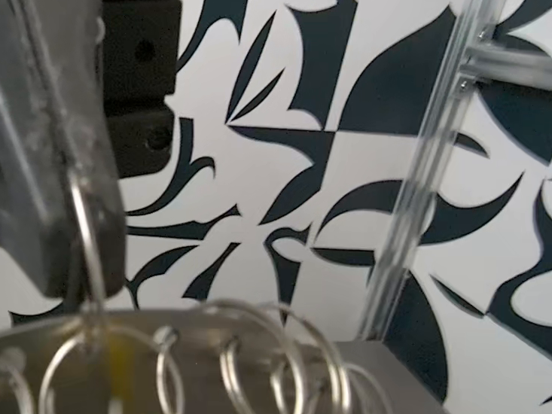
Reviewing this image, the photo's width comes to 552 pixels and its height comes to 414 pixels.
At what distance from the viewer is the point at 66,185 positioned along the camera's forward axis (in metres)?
0.067

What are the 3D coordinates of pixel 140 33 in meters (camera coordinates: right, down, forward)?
(-0.038, -0.045, 0.137)

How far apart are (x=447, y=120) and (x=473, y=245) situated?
0.166 m

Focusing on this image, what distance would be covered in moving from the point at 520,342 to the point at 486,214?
15.3 centimetres

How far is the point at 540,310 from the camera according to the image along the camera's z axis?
0.691 meters

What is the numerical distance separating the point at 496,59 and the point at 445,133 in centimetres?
11.4

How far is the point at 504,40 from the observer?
0.764 m

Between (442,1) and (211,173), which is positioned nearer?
(211,173)

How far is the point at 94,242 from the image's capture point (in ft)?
0.213

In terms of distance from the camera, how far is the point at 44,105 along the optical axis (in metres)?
0.073

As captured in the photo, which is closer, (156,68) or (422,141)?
(156,68)

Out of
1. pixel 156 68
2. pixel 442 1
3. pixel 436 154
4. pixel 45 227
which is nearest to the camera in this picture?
pixel 45 227

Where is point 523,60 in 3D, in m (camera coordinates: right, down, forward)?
(0.266, -0.155, 0.701)

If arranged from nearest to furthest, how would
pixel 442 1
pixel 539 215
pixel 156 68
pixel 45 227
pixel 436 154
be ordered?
1. pixel 45 227
2. pixel 156 68
3. pixel 539 215
4. pixel 442 1
5. pixel 436 154

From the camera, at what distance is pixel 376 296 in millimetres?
890

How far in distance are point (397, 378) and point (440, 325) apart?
0.096 meters

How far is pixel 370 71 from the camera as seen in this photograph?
76.1cm

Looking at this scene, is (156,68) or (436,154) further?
(436,154)

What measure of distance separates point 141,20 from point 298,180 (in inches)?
25.35

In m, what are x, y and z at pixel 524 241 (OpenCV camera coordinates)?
(0.278, 0.042, 0.714)

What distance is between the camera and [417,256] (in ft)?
2.819

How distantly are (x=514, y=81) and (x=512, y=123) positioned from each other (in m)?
0.052

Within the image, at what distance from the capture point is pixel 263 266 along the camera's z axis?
809mm
